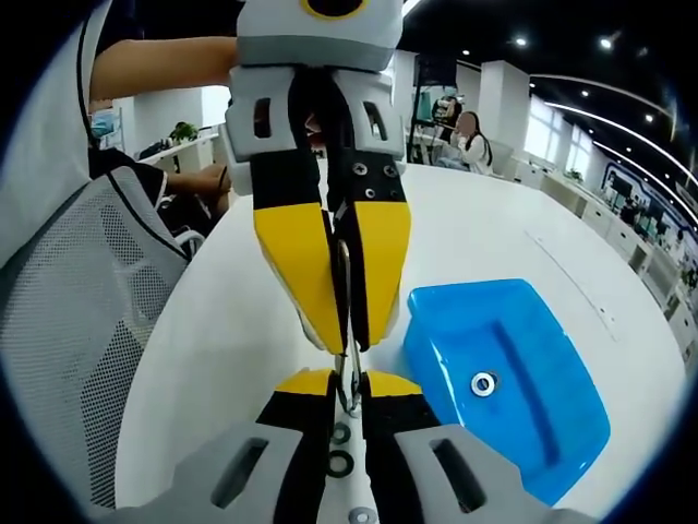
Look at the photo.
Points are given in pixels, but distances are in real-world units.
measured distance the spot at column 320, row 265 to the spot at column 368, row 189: 3.1 cm
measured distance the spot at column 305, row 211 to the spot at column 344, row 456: 13.5 cm
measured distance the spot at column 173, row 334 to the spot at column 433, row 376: 21.1 cm
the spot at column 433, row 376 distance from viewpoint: 11.5 cm
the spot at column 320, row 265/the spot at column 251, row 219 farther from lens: the spot at column 251, row 219
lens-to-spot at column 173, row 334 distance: 15.6 cm
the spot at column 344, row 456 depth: 10.4 cm
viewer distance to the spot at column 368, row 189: 7.5 cm
